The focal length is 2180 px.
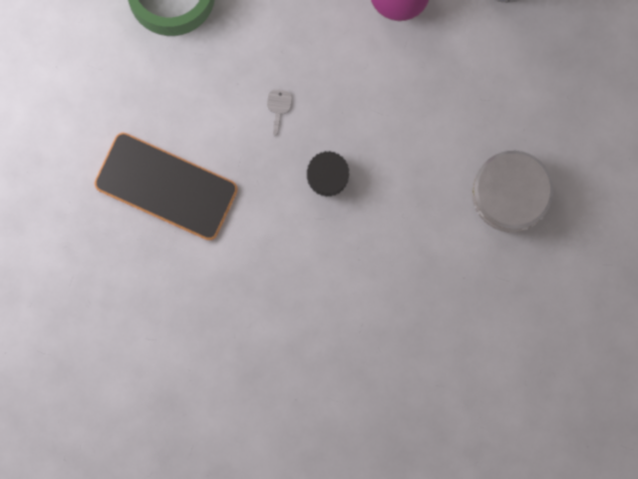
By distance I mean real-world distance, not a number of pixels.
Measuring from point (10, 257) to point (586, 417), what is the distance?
0.639 metres

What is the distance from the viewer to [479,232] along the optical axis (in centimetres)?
234.2

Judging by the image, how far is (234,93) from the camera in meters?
2.359

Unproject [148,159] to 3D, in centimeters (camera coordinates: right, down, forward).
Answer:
(-18.4, -8.6, 234.1)

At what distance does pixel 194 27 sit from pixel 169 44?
0.110ft

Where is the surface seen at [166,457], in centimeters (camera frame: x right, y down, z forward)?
(-16.1, 23.1, 230.9)

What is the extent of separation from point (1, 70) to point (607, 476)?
2.573 ft

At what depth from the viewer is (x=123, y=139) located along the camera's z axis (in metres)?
2.343

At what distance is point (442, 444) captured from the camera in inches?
91.08

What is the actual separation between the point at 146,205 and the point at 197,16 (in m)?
0.209

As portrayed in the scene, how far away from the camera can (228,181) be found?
2339 millimetres

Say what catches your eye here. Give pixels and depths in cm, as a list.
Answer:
- cap (327, 174): 232.0 cm
- can (512, 191): 231.2 cm

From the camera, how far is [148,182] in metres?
2.338

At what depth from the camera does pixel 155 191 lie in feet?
7.666

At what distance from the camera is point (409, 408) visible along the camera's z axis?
7.604ft
